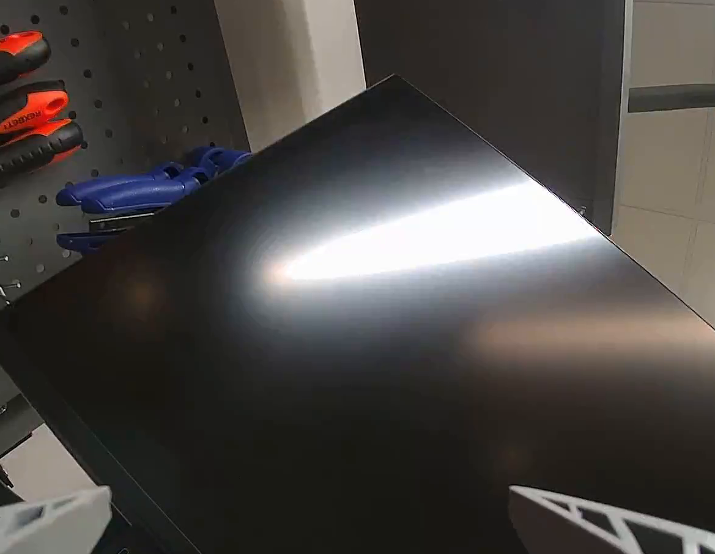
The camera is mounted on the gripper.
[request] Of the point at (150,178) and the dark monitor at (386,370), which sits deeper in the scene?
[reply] the point at (150,178)
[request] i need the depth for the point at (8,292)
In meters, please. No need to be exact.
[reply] around 0.44 m
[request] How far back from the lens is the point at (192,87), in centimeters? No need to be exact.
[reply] around 55 cm
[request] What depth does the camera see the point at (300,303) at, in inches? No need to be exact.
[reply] around 13 in
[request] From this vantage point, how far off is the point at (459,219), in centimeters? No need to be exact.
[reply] around 40 cm
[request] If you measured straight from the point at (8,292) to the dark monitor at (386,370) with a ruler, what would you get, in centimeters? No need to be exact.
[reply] around 32 cm
